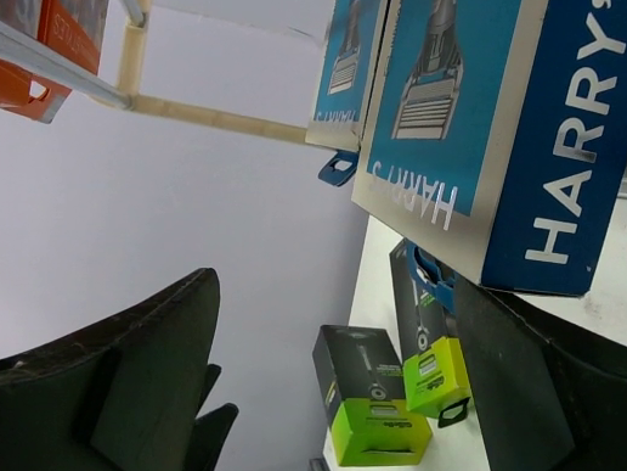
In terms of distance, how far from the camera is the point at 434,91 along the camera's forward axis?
0.504ft

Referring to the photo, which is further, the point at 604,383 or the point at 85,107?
the point at 85,107

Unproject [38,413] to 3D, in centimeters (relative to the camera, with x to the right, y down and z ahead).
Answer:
(-3.6, 2.3, 6.5)

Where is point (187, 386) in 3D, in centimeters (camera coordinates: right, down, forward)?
(-3.1, 3.8, 12.3)

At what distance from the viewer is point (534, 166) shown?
11.0 cm

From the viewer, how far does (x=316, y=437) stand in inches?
36.35

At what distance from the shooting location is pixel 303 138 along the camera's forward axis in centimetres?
37.1

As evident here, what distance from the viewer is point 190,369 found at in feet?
0.406

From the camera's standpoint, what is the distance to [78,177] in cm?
73.2

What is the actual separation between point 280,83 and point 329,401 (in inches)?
19.34

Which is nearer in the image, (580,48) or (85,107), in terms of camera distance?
(580,48)

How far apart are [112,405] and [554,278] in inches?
3.95

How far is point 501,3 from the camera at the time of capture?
121 mm

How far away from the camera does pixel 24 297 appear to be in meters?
0.751

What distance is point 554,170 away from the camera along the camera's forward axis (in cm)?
11.0

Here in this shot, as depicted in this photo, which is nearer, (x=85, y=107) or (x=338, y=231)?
(x=85, y=107)

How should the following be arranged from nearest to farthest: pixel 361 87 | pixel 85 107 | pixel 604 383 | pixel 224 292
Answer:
1. pixel 604 383
2. pixel 361 87
3. pixel 85 107
4. pixel 224 292

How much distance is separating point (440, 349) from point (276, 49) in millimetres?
545

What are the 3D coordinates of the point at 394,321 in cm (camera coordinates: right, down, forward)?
(11.3, 12.0, 66.7)

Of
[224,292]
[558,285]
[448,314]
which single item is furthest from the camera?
[224,292]

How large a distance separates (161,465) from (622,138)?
0.423 feet

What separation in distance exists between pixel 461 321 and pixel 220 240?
27.41 inches

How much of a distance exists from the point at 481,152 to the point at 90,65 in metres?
0.214
